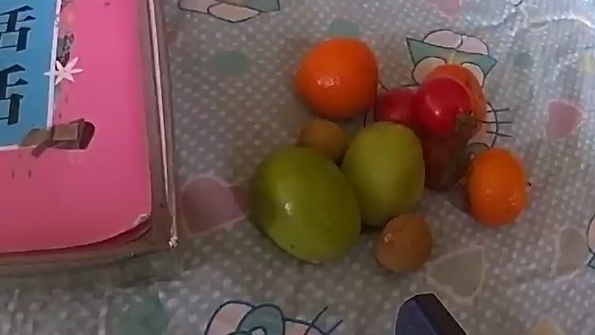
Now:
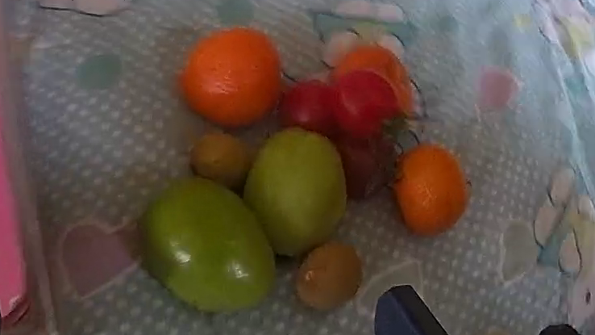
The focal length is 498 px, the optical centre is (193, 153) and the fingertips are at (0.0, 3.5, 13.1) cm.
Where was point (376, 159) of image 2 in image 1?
[452, 153]
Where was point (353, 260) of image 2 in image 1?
[427, 237]
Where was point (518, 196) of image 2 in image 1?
[575, 208]
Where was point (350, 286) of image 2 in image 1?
[421, 258]
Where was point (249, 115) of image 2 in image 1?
[349, 110]
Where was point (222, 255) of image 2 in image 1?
[317, 212]
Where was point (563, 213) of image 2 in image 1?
out of view
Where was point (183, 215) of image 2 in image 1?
[289, 172]
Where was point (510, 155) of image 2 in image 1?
[571, 173]
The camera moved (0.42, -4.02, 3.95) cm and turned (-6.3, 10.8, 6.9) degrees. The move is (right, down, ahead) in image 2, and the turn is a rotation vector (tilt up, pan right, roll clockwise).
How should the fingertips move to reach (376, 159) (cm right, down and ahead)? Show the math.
In image 1: (452, 153)
Lens distortion: large, but it has little effect on this depth
With the camera's turn undone = (452, 153) rotated by (6.3, -10.8, -6.9) degrees = (339, 76)
Parallax in y = 76 - 159 = -83 px
Pixels from centre = 76 - 153 = -77 px
Depth = (focal length × move down - pixels from centre × move ahead) / parallax = (498 × (-4.02) - (-77) × 3.95) / (-83) = (-2001.96 - (-304.15)) / (-83) = -1697.81 / (-83) = 20.5 cm
Right of the camera ≈ 7.9 cm
Down from the camera ≈ 0.3 cm
Offset = (right, down, depth) - fingertips = (7.9, 0.3, 20.5) - (0.0, 3.5, 13.1) = (7.9, -3.2, 7.4) cm
Between the fingers? no
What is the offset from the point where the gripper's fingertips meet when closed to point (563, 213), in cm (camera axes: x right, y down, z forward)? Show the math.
In image 1: out of view, so can't triangulate
Depth by eye ≈ 20.5 cm
Right of the camera ≈ 19.3 cm
Down from the camera ≈ 3.1 cm
Offset = (right, down, depth) - fingertips = (19.3, 3.1, 20.5) - (0.0, 3.5, 13.1) = (19.3, -0.4, 7.4) cm
Between the fingers? no
